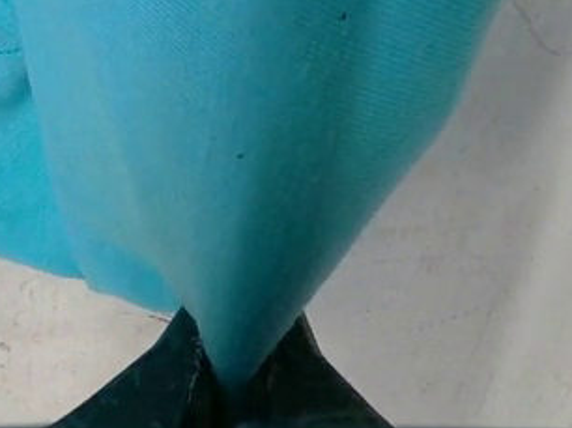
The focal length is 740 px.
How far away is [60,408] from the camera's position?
0.20 meters

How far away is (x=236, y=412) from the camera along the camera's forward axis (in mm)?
102

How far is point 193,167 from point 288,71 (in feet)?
0.06

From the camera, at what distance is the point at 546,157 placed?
16.5 centimetres

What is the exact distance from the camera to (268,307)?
10.1 cm

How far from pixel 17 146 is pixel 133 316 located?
2.28 inches

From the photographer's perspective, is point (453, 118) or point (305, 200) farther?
point (453, 118)

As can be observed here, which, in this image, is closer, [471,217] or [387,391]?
[471,217]

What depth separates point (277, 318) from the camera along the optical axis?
0.10m

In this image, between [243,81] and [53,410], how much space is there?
0.498ft

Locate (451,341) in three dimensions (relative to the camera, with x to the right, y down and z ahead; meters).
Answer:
(0.043, 0.033, 0.189)

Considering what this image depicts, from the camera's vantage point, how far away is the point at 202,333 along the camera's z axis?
0.10m

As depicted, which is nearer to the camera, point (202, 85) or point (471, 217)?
point (202, 85)

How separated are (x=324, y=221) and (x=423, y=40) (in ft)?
0.09

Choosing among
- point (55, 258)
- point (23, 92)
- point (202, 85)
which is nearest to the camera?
point (202, 85)

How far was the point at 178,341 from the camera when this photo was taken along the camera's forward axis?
11.2 centimetres

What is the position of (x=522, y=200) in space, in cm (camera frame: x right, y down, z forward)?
(5.4, -0.3, 17.0)

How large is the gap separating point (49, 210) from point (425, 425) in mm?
116

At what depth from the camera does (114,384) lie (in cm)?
9.6

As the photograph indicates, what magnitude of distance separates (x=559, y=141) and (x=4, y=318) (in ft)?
0.47

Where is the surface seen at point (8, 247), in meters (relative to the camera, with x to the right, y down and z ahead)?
(-0.065, 0.008, 0.171)

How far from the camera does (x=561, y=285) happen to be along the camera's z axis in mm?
180

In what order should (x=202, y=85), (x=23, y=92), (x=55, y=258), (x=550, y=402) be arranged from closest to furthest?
1. (x=202, y=85)
2. (x=23, y=92)
3. (x=55, y=258)
4. (x=550, y=402)
